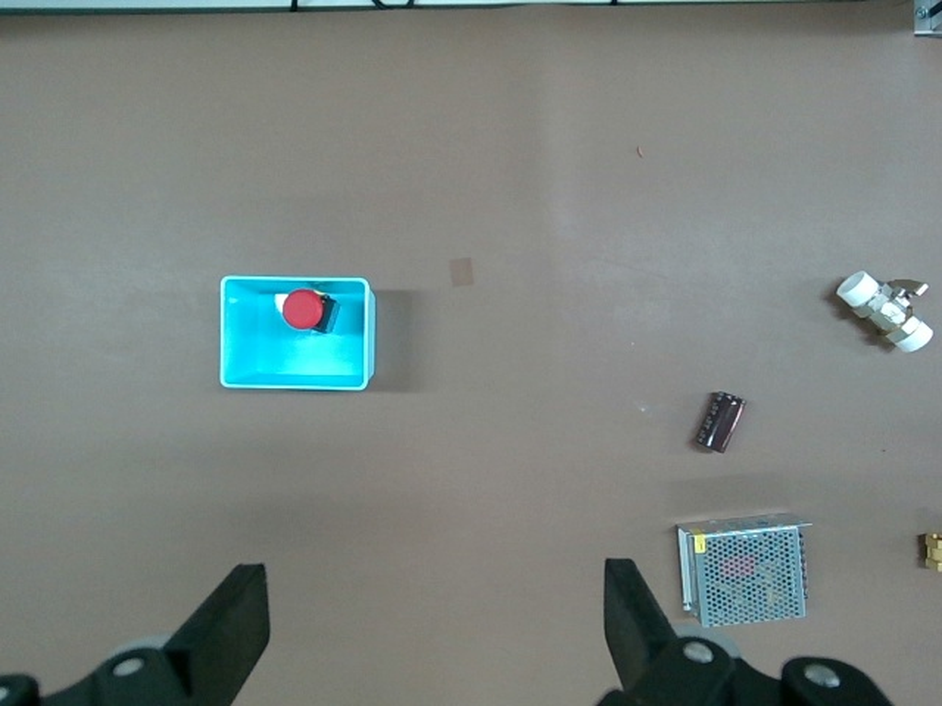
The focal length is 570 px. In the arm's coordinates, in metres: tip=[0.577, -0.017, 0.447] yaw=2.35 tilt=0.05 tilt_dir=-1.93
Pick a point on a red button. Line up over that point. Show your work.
Red button: pixel (302, 309)
Spot straight below the gripper: (476, 399)
Offset right in the picture ≈ -0.160 m
Offset up in the picture ≈ 0.097 m
Picture right, in the arm's axes = (cos(yaw), sin(yaw)) = (cos(2.35), sin(2.35)) = (-0.703, 0.711)
Picture up, in the arm's axes = (-sin(yaw), cos(yaw)) = (-0.711, -0.703)
Move = offset right × picture right + offset up × picture up = -0.160 × (-0.703, 0.711) + 0.097 × (-0.711, -0.703) = (0.044, -0.182) m
Target = tip + move = (0.577, -0.017) + (0.044, -0.182) = (0.621, -0.199) m
Distance to move = √(0.044² + (-0.182)²) = 0.187 m
Lined up already (within 0.02 m)? 0.187 ≥ 0.02, so no
